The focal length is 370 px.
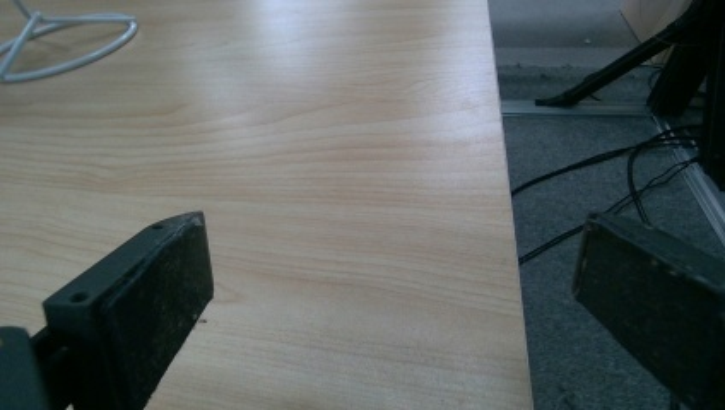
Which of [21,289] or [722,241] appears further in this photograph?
[722,241]

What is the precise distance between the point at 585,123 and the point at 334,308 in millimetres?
1414

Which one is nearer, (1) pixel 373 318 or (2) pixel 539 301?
(1) pixel 373 318

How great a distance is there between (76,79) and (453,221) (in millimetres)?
325

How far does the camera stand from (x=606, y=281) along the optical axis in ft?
0.259

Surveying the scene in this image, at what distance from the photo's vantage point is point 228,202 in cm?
18.0

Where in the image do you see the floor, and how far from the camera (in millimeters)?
(601, 171), 1122 millimeters

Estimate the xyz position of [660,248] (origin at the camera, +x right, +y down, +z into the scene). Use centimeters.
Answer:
(5.6, 0.8, 6.9)

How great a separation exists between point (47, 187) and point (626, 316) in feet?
0.870

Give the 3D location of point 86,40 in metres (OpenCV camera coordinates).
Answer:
(-0.269, -0.161, 0.360)

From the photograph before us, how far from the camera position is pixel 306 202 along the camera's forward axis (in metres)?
0.174

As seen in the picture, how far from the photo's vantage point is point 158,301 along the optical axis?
71 millimetres

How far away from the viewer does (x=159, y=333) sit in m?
0.071

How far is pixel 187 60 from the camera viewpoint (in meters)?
0.299

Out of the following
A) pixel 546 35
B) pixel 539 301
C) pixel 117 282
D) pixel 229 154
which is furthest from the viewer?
pixel 546 35

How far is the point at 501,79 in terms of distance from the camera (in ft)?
4.927

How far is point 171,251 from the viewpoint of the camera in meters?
0.076

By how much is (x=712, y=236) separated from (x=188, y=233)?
4.002 feet
